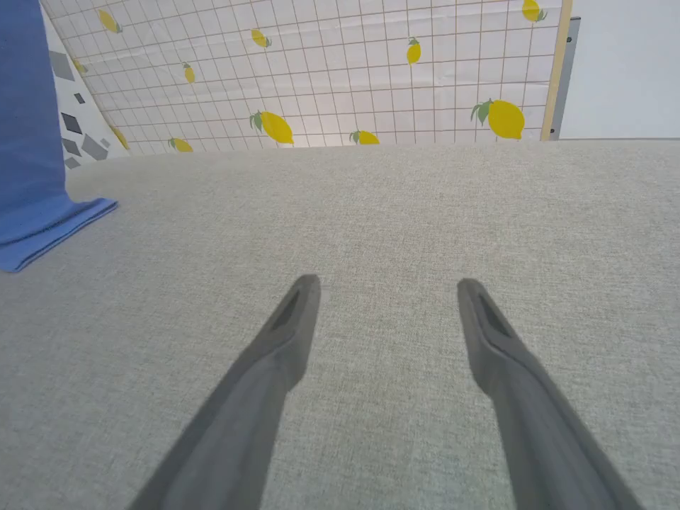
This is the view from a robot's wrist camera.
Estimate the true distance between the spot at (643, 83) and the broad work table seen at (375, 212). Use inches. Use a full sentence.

A straight line from the spot at (643, 83) to the broad work table seen at (375, 212) would be 38.8 inches long.

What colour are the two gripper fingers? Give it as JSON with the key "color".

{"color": "grey"}

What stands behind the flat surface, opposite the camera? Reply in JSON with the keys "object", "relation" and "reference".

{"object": "fruit-patterned backdrop", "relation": "behind", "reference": "flat surface"}

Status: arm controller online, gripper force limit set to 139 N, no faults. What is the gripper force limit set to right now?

The gripper force limit is set to 139 N.

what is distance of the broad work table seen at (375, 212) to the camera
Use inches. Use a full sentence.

The distance from the camera to the broad work table seen at (375, 212) is 10.1 inches.

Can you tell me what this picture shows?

Two gripper fingers reach over a mostly empty, speckled flat surface, with a lemon-patterned grid backdrop behind it and something blue at the left edge.

